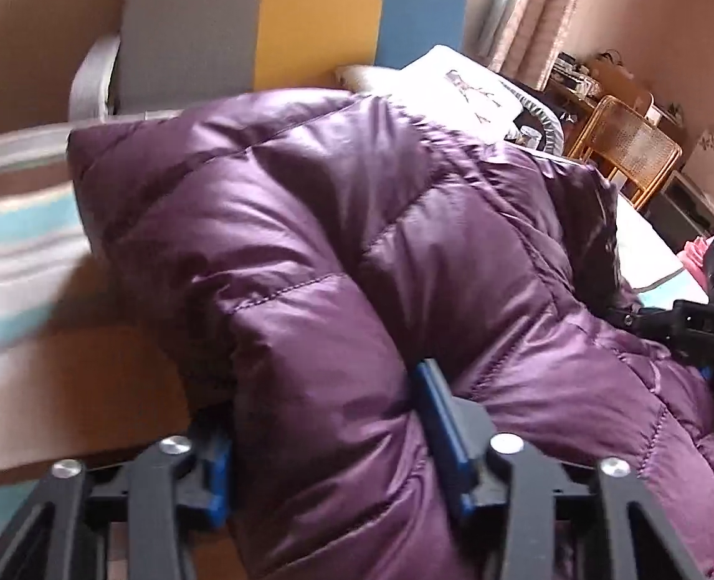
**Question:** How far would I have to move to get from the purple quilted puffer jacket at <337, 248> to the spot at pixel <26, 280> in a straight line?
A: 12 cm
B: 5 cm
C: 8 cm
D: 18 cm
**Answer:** D

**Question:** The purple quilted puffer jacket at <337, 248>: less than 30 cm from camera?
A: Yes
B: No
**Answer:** A

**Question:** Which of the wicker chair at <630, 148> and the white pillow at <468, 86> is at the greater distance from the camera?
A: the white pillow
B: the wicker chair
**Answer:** B

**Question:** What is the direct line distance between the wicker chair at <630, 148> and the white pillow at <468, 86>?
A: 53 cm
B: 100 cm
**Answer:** B

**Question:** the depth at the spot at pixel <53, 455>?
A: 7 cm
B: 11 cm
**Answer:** B

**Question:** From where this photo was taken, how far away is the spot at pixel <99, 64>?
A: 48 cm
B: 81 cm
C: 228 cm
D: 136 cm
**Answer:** A

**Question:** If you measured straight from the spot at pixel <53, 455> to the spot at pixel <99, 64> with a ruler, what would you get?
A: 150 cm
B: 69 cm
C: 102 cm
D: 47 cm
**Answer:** B

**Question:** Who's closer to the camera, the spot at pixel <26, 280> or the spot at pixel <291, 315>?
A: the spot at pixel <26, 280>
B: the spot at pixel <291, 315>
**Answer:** B

